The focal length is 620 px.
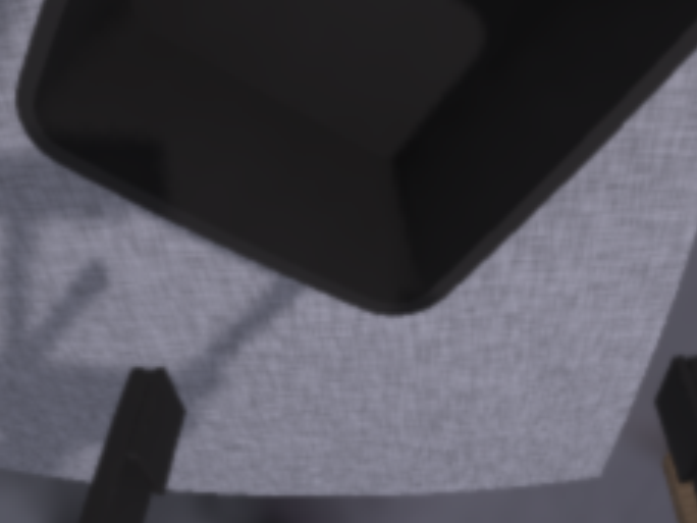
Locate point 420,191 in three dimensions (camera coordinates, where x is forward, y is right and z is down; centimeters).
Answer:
(22.8, 2.7, -2.6)

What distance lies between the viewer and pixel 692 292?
1192 millimetres

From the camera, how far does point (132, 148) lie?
0.579 ft

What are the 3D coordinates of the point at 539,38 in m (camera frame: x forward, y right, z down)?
(0.192, 0.064, -0.074)

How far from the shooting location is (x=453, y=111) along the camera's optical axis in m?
0.231

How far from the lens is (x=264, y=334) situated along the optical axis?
13.57 inches

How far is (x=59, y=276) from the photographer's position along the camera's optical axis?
0.322 m

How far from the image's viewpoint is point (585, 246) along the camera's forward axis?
0.947 feet

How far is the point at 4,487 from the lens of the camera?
217.1cm

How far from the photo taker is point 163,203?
0.172 m

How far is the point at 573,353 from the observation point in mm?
349
